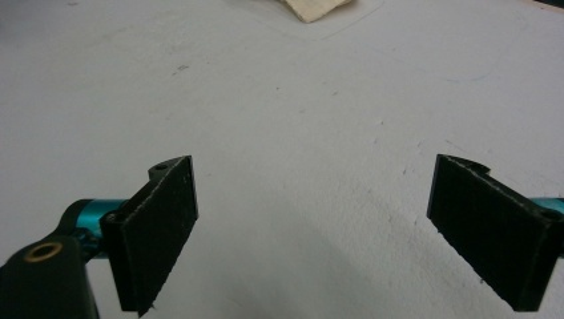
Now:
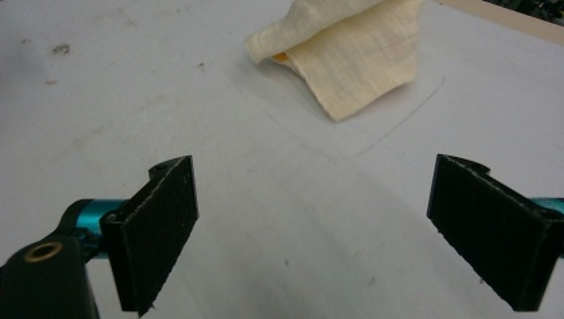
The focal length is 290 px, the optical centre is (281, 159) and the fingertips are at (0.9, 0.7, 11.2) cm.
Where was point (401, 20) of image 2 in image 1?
out of view
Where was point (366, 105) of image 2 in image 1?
[328, 11]
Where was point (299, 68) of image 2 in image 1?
out of view
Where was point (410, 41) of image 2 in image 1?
out of view
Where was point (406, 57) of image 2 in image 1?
out of view
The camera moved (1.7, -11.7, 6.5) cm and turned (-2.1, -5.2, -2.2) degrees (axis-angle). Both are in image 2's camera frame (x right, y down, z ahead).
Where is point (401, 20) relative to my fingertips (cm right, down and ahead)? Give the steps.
In image 1: out of view, so can't triangulate
Depth by eye ≈ 20.9 cm
Right of the camera = (x - centre x) × depth / focal length = (401 - 281) × 20.9 / 290 = 8.6 cm
Down from the camera = (y - centre y) × depth / focal length = (20 - 159) × 20.9 / 290 = -10.0 cm
Offset = (right, down, depth) - fingertips = (8.6, -10.0, 20.9) - (0.9, 0.7, 11.2) = (7.7, -10.7, 9.7) cm
Between the fingers? no
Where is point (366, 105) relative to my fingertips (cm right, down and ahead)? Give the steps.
In image 1: (328, 11)
Lens distortion: small
Corrected for the turn = (328, 11) rotated by (2.1, 5.2, 2.2) degrees = (363, -3)
Parallax in y = -3 - 105 = -108 px
Pixels from centre = -3 - 159 = -162 px
Depth = (focal length × move down - pixels from centre × move ahead) / parallax = (290 × (-11.7) - (-162) × 6.5) / (-108) = (-3393 - (-1053)) / (-108) = -2340 / (-108) = 21.7 cm
Right of the camera = (x - centre x) × depth / focal length = (366 - 281) × 21.7 / 290 = 6.4 cm
Down from the camera = (y - centre y) × depth / focal length = (105 - 159) × 21.7 / 290 = -4.0 cm
Offset = (right, down, depth) - fingertips = (6.4, -4.0, 21.7) - (0.9, 0.7, 11.2) = (5.5, -4.7, 10.5) cm
Between the fingers? no
